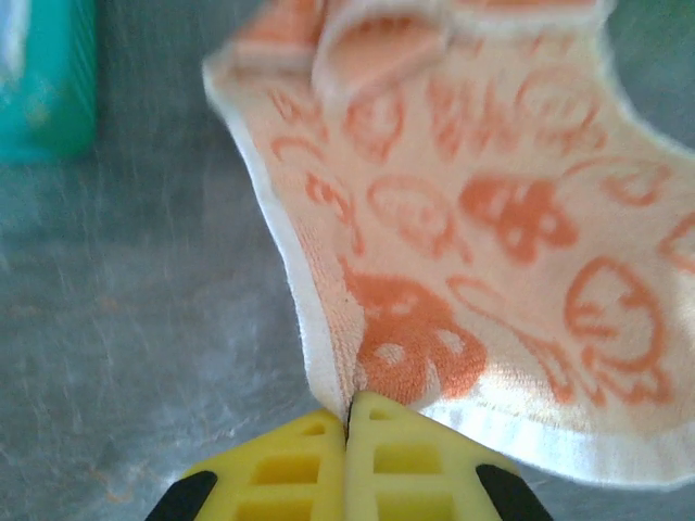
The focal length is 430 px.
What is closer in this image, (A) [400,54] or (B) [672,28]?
(A) [400,54]

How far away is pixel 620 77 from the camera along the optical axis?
277 millimetres

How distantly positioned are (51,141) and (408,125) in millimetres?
181

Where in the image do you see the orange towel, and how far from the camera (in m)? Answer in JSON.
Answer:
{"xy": [468, 206], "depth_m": 0.237}

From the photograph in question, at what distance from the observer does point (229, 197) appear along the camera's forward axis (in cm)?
24.4

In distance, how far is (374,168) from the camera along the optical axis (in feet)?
0.763

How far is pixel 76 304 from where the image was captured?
0.755 feet

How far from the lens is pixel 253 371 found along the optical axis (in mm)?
236

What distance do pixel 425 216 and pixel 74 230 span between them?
192 millimetres

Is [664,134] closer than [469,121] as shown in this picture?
No

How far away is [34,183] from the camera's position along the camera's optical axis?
234 millimetres

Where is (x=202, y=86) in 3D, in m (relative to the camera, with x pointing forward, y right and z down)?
(0.249, -0.082, -0.103)

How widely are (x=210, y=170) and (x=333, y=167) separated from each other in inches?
2.94

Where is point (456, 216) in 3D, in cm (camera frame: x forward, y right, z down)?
(23.3, 6.2, -2.5)

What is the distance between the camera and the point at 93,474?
0.730 ft

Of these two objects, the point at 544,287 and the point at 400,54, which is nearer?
the point at 544,287

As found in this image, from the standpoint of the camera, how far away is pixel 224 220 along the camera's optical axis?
242 millimetres

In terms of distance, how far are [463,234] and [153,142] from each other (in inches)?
7.12
